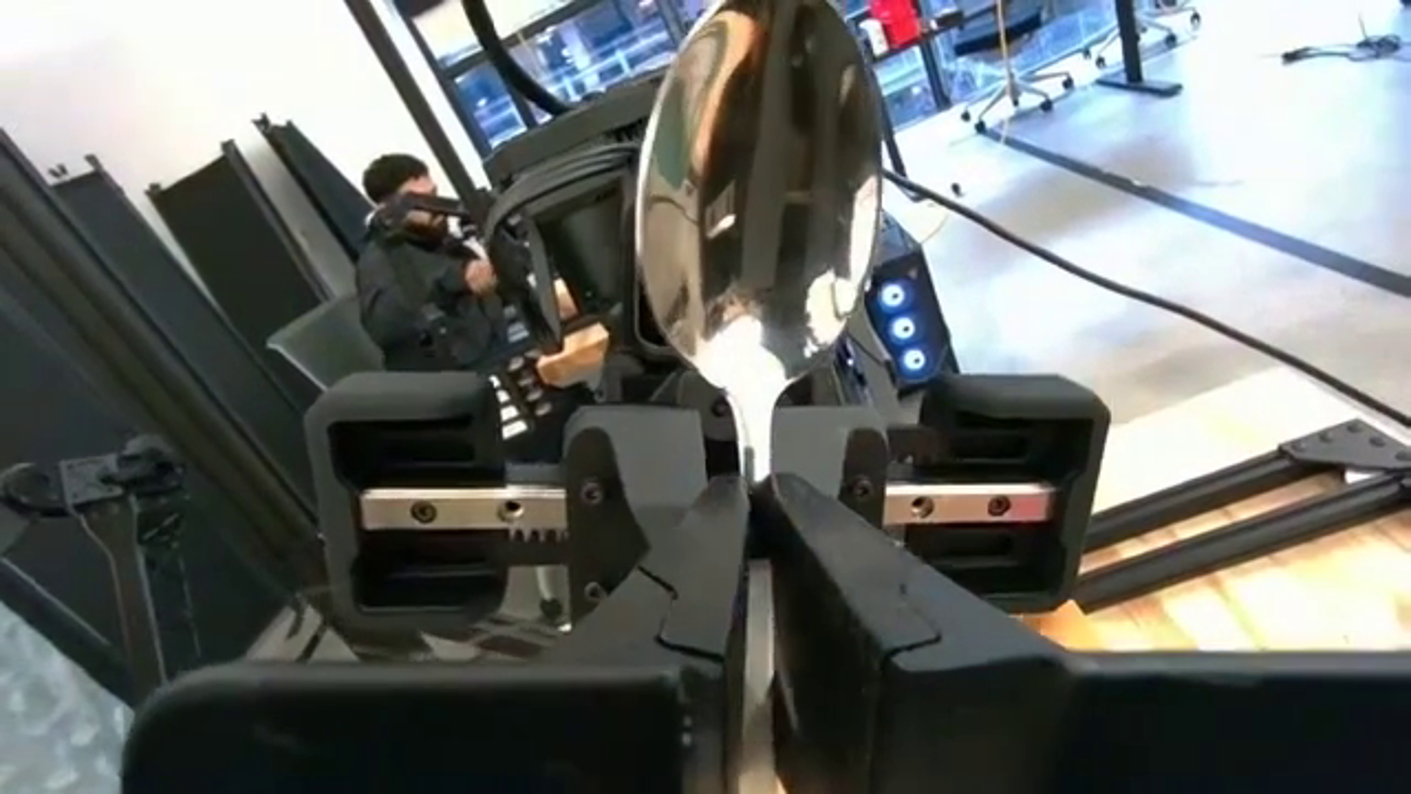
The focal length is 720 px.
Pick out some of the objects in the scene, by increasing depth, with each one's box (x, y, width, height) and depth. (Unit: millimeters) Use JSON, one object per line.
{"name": "black office chair", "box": [267, 296, 117, 94], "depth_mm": 2178}
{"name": "black folding panel", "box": [148, 141, 180, 265], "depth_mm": 2819}

